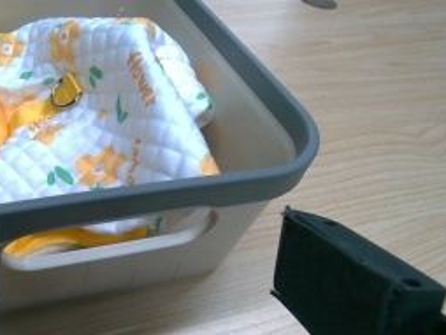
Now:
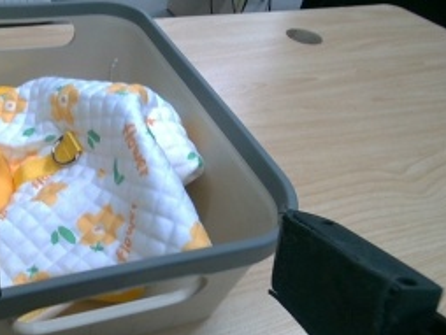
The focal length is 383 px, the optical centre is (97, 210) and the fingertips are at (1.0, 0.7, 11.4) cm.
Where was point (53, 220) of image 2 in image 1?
[50, 160]
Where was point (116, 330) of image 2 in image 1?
[116, 276]
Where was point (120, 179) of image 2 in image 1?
[123, 116]
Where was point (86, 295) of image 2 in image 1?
[85, 222]
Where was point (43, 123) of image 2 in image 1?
[41, 65]
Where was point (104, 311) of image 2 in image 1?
[103, 249]
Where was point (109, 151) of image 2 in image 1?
[112, 87]
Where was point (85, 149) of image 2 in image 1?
[86, 90]
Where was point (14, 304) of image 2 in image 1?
[7, 225]
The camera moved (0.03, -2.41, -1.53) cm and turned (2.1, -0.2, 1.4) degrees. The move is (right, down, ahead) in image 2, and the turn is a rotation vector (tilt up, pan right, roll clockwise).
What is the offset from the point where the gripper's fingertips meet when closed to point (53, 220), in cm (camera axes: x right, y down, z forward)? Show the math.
In image 1: (50, 160)
Lens distortion: small
Without the rotation = (50, 160) rotated by (-2.1, 0.2, -1.4) degrees = (51, 175)
Parallax in y = 175 - 220 = -45 px
Pixels from centre = 175 - 210 = -35 px
Depth = (focal length · move down - pixels from centre · move ahead) / parallax = (383 · (-2.41) - (-35) · (-1.53)) / (-45) = (-923.03 - 53.55) / (-45) = -976.58 / (-45) = 21.7 cm
Right of the camera = (x - centre x) · depth / focal length = (53 - 97) · 21.7 / 383 = -2.5 cm
Down from the camera = (y - centre y) · depth / focal length = (220 - 210) · 21.7 / 383 = 0.6 cm
From the fingertips = (right, down, depth) - fingertips = (-2.5, 0.6, 21.7) - (1.0, 0.7, 11.4) = (-3.5, -0.1, 10.3) cm
Between the fingers? no
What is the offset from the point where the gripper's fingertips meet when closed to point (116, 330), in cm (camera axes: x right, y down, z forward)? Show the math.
In image 1: (116, 276)
Lens distortion: small
Without the rotation = (116, 276) rotated by (-2.1, 0.2, -1.4) degrees = (119, 290)
Parallax in y = 290 - 330 = -40 px
Pixels from centre = 290 - 210 = 80 px
Depth = (focal length · move down - pixels from centre · move ahead) / parallax = (383 · (-2.41) - 80 · (-1.53)) / (-40) = (-923.03 - (-122.4)) / (-40) = -800.63 / (-40) = 20.0 cm
Right of the camera = (x - centre x) · depth / focal length = (116 - 97) · 20.0 / 383 = 1.0 cm
Down from the camera = (y - centre y) · depth / focal length = (330 - 210) · 20.0 / 383 = 6.3 cm
From the fingertips = (right, down, depth) - fingertips = (1.0, 6.3, 20.0) - (1.0, 0.7, 11.4) = (0.0, 5.6, 8.6) cm
Between the fingers? no
